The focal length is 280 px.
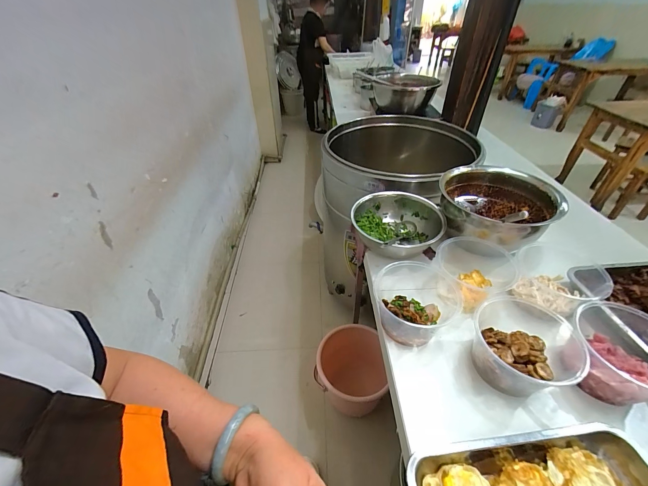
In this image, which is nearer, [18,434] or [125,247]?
[18,434]

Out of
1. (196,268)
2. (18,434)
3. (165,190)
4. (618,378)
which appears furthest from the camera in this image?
(196,268)

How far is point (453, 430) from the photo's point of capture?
1.517 feet

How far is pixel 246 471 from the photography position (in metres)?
0.266

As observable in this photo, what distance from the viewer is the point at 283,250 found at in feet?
6.981

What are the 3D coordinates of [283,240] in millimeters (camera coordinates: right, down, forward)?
(-313, -21, 2193)

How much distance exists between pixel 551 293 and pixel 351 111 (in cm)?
179.1

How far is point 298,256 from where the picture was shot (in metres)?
2.027

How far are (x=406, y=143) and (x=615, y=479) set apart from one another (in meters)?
1.409

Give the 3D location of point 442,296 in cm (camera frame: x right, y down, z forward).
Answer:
(28.8, 12.9, 69.1)

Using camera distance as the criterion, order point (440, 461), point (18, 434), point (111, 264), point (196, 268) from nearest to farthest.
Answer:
point (18, 434), point (440, 461), point (111, 264), point (196, 268)

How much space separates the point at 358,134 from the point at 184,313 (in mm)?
1213

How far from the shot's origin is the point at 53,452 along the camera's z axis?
16.4 centimetres

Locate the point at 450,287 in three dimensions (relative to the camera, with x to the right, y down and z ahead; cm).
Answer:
(31.3, 11.0, 70.3)

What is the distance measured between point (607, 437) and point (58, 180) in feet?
3.755

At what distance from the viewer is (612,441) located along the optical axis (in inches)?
17.14

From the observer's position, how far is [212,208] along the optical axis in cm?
159.5

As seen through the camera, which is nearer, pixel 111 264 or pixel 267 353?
pixel 111 264

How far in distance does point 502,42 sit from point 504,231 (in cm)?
110.9

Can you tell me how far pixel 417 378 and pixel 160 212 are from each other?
1.010 m

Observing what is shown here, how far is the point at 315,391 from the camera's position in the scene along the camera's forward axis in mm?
1269

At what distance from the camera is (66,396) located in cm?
18.1

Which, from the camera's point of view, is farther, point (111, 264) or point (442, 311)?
point (111, 264)
